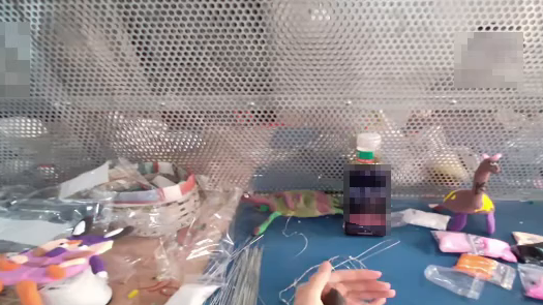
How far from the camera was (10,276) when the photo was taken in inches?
15.99

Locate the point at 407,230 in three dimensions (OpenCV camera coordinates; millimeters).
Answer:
(241, 181, 548)

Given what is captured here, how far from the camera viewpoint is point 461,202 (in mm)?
531

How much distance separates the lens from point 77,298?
0.42 meters

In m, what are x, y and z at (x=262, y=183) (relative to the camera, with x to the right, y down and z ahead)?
(-0.018, 0.094, 0.761)

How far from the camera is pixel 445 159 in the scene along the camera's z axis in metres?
0.76

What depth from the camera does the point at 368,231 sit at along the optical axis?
0.56 m

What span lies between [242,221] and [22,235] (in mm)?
325

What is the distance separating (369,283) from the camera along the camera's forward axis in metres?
0.33

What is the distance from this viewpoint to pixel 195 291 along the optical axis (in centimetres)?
42.6

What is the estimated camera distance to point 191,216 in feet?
2.14

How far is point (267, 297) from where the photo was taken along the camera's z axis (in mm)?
423

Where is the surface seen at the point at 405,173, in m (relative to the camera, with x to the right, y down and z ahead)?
(0.306, 0.062, 0.738)
